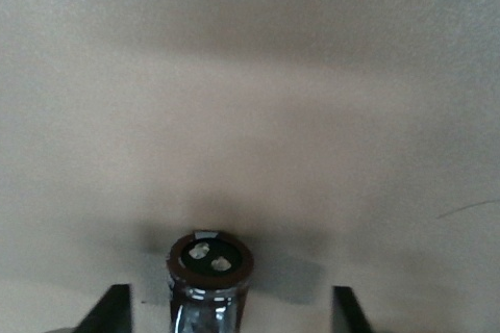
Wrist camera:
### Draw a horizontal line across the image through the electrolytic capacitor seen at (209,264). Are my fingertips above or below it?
below

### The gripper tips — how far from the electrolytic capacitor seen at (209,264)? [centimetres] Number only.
4.1

